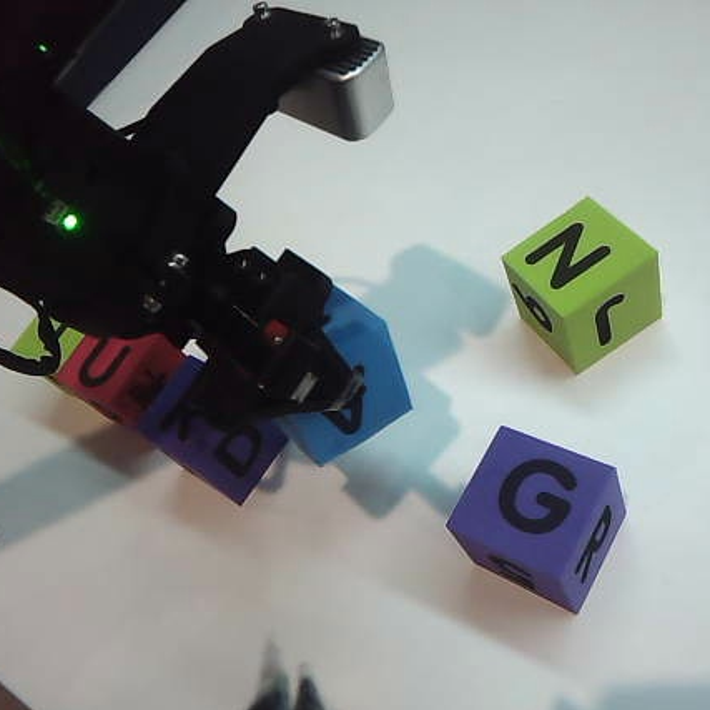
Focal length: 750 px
<question>To keep a tool well away from the blue block at pixel 356,331, on which side of the purple block at pixel 537,516 should it wait, left or right in the image?</question>
<answer>right</answer>
<question>After rotating the picture half a turn, is the blue block at pixel 356,331 on the right or left of the purple block at pixel 537,516?</question>
<answer>right</answer>
